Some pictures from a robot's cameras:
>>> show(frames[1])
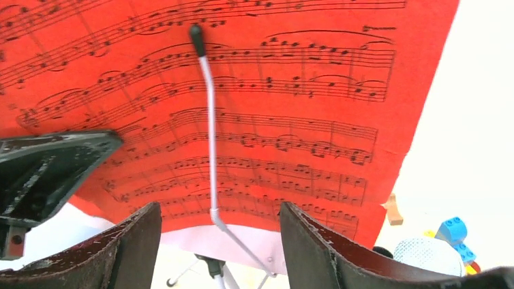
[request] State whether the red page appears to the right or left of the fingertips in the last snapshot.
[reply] left
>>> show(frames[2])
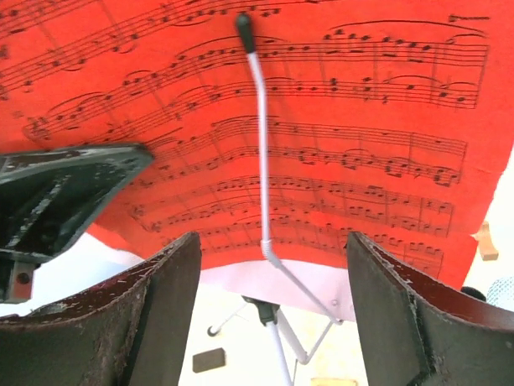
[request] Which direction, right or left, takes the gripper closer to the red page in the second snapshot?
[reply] left
